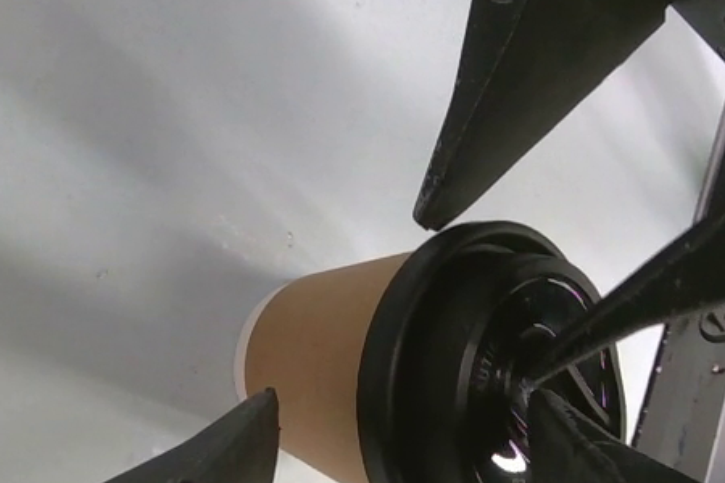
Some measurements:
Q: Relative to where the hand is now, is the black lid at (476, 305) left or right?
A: Right
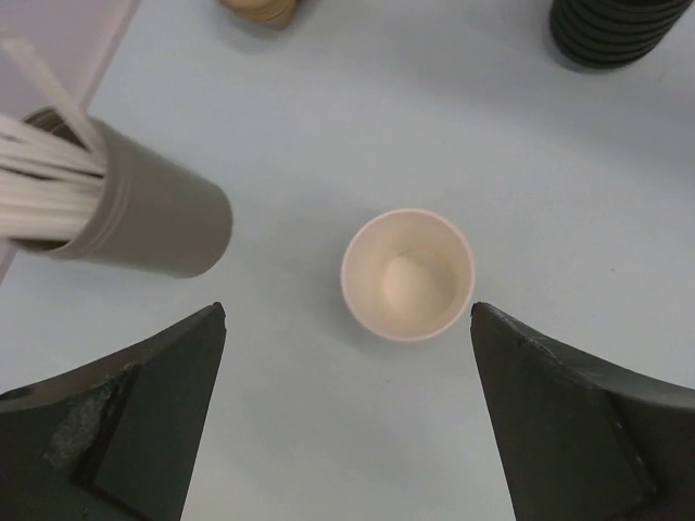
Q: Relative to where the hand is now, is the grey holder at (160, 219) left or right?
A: Left
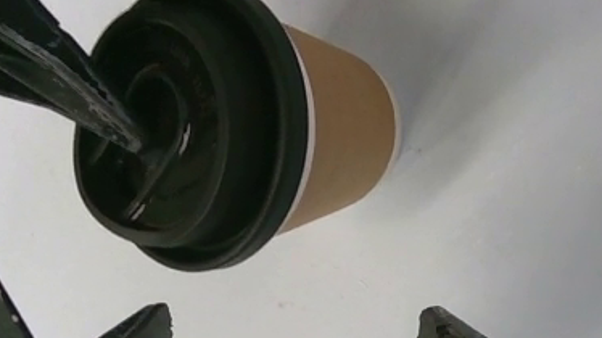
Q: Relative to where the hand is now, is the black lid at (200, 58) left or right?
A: Left
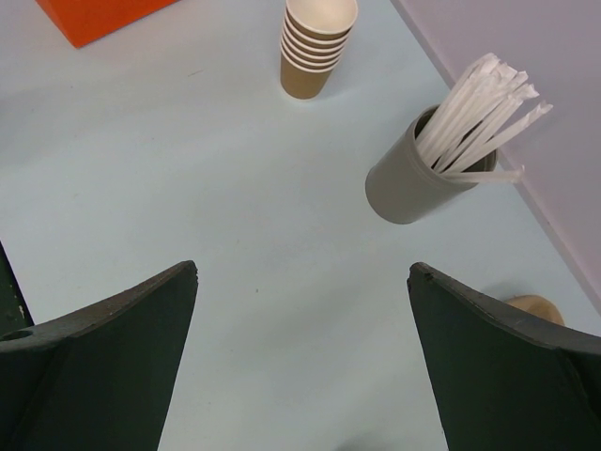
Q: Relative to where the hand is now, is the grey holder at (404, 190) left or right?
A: Right
